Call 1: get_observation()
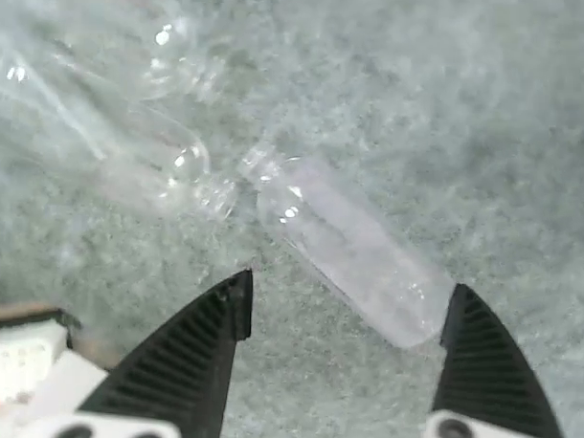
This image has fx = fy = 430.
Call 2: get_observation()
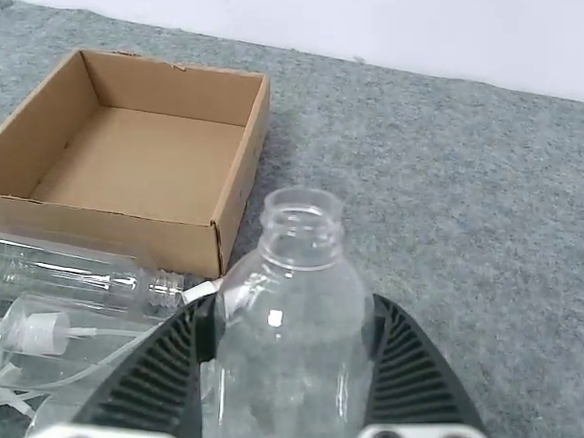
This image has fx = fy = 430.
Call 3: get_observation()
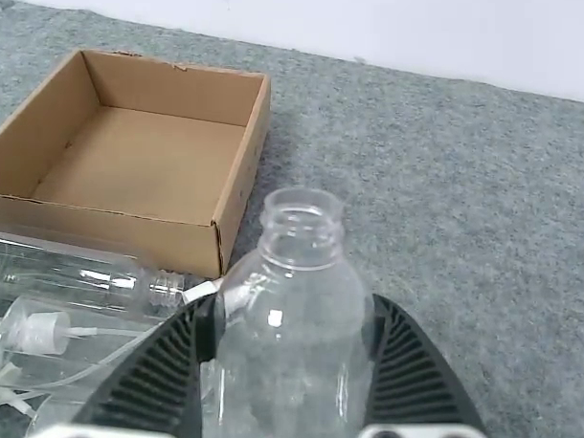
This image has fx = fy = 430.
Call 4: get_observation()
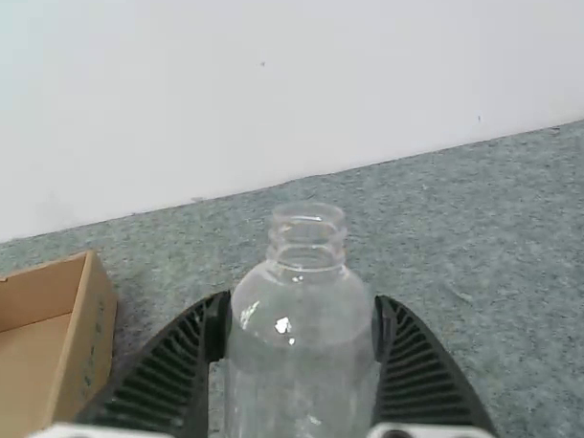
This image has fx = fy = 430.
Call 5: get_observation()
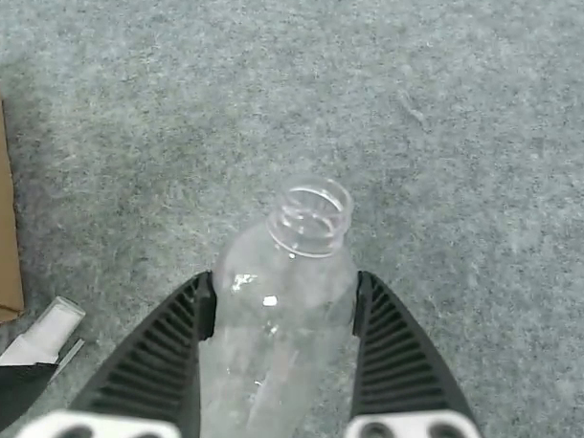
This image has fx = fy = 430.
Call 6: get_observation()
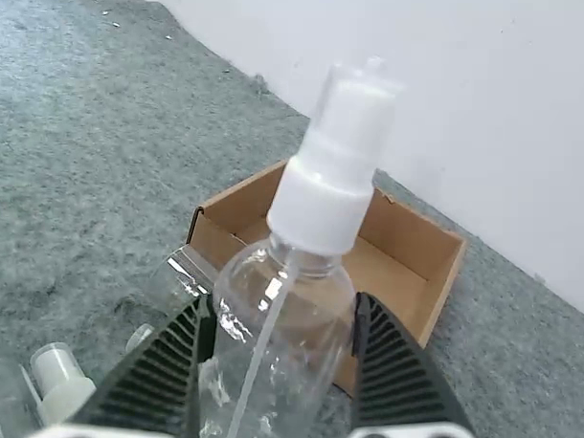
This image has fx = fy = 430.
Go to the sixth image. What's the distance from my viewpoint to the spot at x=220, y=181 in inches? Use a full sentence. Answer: The z-distance from the camera to the spot at x=220, y=181 is 14.9 inches.
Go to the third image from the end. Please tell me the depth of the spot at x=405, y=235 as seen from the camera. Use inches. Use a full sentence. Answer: In camera coordinates, the spot at x=405, y=235 has a depth of 14.7 inches.
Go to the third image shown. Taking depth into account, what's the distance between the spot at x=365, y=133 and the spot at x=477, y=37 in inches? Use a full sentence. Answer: The spot at x=365, y=133 and the spot at x=477, y=37 sit about 6.1 inches from each other.
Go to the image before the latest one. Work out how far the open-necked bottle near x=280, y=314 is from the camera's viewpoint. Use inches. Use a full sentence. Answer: Along the camera's viewing axis, the open-necked bottle near x=280, y=314 is 5.1 inches out.
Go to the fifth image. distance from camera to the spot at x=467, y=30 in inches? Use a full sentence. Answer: The spot at x=467, y=30 sits 12.2 inches from the camera.
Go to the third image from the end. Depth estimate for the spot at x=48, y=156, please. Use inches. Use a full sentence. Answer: The distance between the lens and the spot at x=48, y=156 is 16.8 inches.
